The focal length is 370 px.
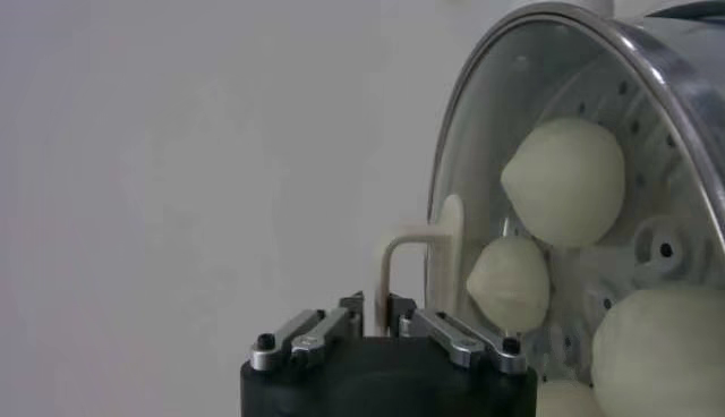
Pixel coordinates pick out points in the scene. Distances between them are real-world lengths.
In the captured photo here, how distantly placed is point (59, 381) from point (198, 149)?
1.129 feet

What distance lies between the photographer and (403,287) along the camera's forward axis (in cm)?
50.6

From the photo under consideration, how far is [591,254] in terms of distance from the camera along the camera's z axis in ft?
0.76

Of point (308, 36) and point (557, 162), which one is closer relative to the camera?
point (557, 162)

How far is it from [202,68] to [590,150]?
458 millimetres

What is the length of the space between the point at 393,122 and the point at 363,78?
7.1cm

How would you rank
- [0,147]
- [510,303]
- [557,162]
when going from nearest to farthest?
[557,162] → [510,303] → [0,147]

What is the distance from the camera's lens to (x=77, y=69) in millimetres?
467

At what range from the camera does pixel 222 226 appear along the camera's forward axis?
486 millimetres

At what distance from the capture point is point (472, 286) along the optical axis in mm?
287

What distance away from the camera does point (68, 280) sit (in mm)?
471

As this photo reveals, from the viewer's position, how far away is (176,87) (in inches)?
18.80

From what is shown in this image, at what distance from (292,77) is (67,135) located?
0.29 m

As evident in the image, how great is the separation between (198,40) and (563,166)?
0.47 meters

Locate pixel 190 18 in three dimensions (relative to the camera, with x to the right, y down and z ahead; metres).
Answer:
(-0.224, -0.247, 0.476)

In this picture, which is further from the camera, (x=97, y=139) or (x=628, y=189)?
(x=97, y=139)

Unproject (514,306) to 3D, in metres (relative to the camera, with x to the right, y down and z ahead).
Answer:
(0.107, 0.068, 0.262)

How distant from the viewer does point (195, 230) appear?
0.48 meters

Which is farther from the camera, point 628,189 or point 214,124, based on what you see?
point 214,124

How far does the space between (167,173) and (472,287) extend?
40.4cm

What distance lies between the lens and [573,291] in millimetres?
248

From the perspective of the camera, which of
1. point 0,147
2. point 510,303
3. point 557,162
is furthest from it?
point 0,147

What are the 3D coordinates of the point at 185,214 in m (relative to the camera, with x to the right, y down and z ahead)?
(-0.233, 0.006, 0.483)
